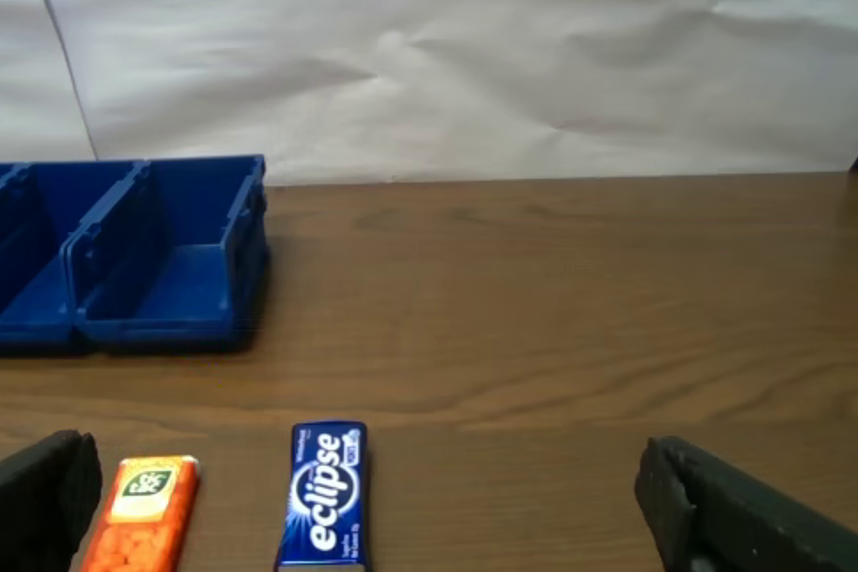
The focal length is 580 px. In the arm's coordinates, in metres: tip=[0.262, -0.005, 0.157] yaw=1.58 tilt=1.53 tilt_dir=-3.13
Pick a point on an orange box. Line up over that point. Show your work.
Orange box: at (142, 521)
Going straight down, the gripper lands: below the image
Error right in the image ≈ -0.109 m
Error up in the image ≈ 0.089 m
Image right, in the arm's axes = (cos(yaw), sin(yaw)) = (cos(1.58), sin(1.58)) = (-0.009, 1.000)
Image up, in the arm's axes = (-sin(yaw), cos(yaw)) = (-1.000, -0.009)
Move = error right × image right + error up × image up = -0.109 × (-0.009, 1.000) + 0.089 × (-1.000, -0.009) = (-0.088, -0.110) m
New position = tip + move = (0.262, -0.005) + (-0.088, -0.110) = (0.174, -0.115) m
Length of the move = √((-0.088)² + (-0.110)²) = 0.141 m
Lined up before the move (within 0.02 m)? 0.141 ≥ 0.02, so no
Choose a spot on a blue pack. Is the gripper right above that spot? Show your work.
Blue pack: at (325, 533)
Going straight down, the gripper lands: below the image
Error right in the image ≈ -0.026 m
Error up in the image ≈ 0.079 m
Image right, in the arm's axes = (cos(yaw), sin(yaw)) = (cos(1.58), sin(1.58)) = (-0.009, 1.000)
Image up, in the arm's axes = (-sin(yaw), cos(yaw)) = (-1.000, -0.009)
Move = error right × image right + error up × image up = -0.026 × (-0.009, 1.000) + 0.079 × (-1.000, -0.009) = (-0.079, -0.027) m
New position = tip + move = (0.262, -0.005) + (-0.079, -0.027) = (0.183, -0.032) m
Length of the move = √((-0.079)² + (-0.027)²) = 0.083 m
Lined up (within 0.02 m)? 0.083 ≥ 0.02, so no
